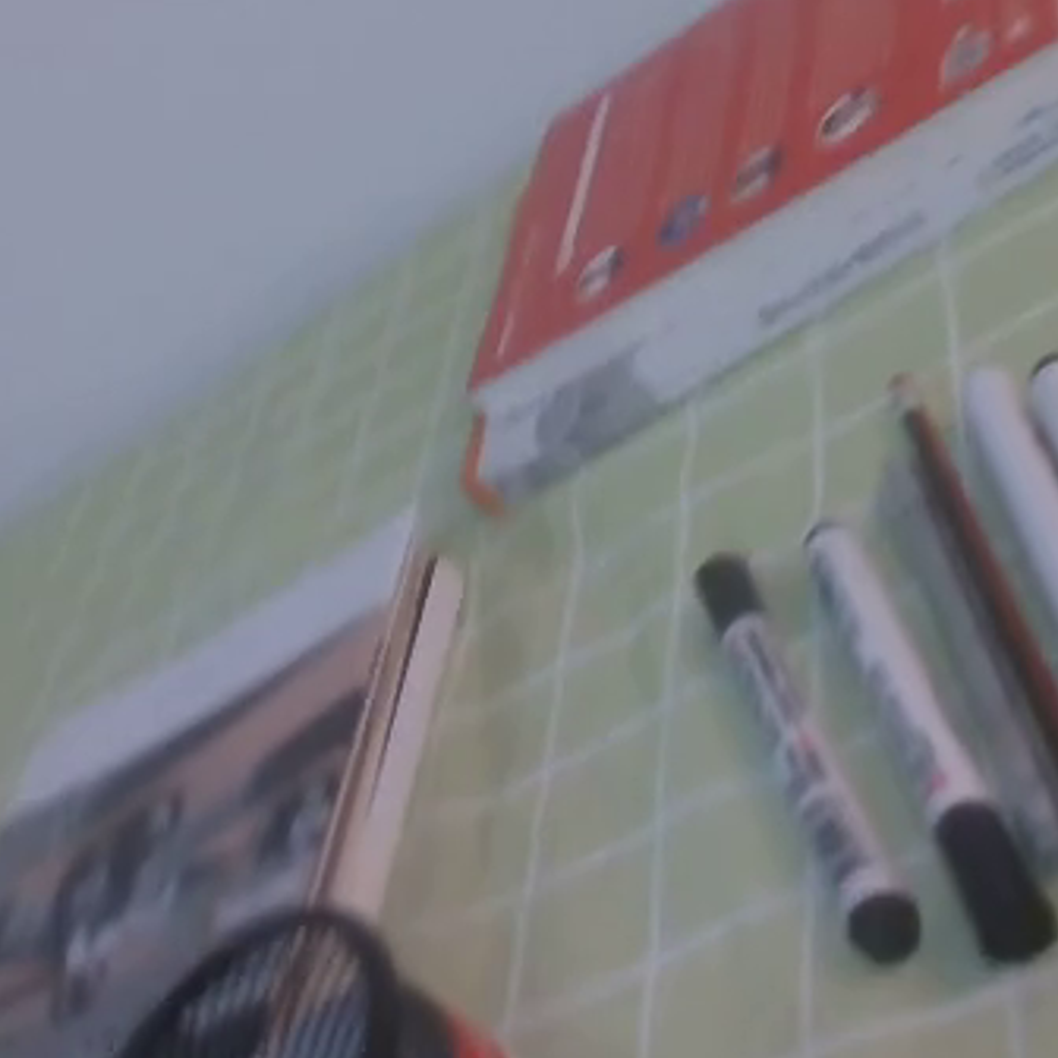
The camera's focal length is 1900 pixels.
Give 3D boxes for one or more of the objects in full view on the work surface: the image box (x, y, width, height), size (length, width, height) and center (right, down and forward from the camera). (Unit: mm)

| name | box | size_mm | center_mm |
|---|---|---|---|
| white marker | [803, 520, 255, 440] | [131, 17, 16] | [87, 42, 421] |

